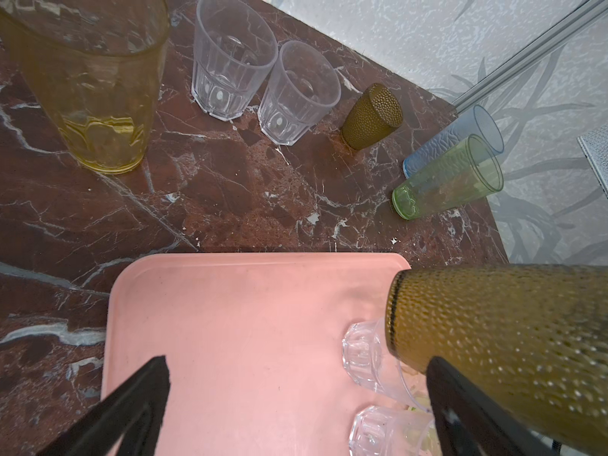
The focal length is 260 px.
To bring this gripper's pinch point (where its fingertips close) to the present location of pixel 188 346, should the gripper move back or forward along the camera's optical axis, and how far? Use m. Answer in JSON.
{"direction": "forward", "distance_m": 0.131}

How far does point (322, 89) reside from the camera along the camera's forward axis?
33.3 cm

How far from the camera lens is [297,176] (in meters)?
0.356

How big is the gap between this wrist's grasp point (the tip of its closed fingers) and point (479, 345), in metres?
0.090

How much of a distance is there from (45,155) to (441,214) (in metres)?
0.592

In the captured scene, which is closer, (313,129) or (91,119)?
(91,119)

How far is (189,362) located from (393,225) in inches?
13.70

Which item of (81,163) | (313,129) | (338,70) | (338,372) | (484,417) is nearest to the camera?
(484,417)

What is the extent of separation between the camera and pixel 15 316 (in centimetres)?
17.9

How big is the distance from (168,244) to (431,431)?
34.2cm

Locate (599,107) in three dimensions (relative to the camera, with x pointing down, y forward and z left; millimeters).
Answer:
(-242, 556, -631)

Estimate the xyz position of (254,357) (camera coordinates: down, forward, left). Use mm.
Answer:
(119, 252, 49)

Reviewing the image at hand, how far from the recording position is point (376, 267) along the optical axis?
14.92 inches

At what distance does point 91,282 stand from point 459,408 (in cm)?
25.6

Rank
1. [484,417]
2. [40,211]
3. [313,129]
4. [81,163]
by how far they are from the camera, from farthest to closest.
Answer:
[313,129], [81,163], [40,211], [484,417]

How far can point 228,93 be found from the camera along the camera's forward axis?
279mm

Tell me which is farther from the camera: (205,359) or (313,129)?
(313,129)

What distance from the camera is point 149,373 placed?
8.1cm

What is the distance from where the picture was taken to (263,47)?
286mm

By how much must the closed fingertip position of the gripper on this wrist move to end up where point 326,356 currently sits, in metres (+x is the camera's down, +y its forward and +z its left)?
(0.086, 0.199, -0.027)

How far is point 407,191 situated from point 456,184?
7.8 cm

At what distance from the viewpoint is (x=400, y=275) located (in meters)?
0.171

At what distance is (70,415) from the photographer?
0.179 metres

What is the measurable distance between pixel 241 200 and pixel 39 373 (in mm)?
209

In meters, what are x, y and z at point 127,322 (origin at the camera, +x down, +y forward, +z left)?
(0.073, 0.208, 0.145)

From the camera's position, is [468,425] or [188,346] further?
[188,346]

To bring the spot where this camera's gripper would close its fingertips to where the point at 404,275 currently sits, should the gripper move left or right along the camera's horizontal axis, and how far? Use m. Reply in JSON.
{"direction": "right", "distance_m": 0.068}
